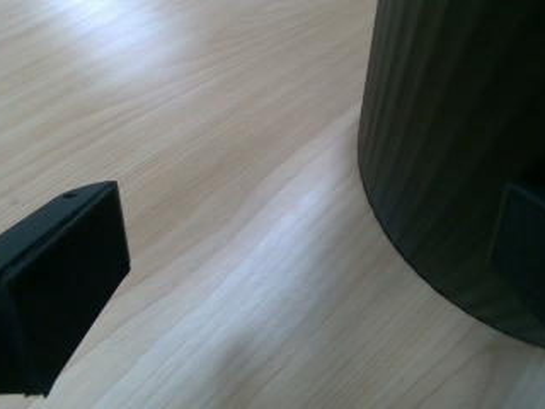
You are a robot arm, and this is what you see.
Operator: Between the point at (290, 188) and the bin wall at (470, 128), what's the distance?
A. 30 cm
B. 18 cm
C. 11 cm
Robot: C. 11 cm
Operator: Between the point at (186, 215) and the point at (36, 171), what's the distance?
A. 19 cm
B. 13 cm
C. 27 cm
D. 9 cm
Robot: D. 9 cm
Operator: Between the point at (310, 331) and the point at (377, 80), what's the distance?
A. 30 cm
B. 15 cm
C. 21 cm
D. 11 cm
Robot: D. 11 cm
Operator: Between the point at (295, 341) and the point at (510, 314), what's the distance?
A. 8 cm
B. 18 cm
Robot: A. 8 cm
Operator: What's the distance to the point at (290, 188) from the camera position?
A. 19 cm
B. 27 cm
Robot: A. 19 cm
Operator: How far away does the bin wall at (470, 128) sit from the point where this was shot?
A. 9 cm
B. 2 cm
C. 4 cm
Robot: A. 9 cm
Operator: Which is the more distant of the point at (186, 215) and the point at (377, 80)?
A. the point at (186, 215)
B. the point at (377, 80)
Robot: A. the point at (186, 215)
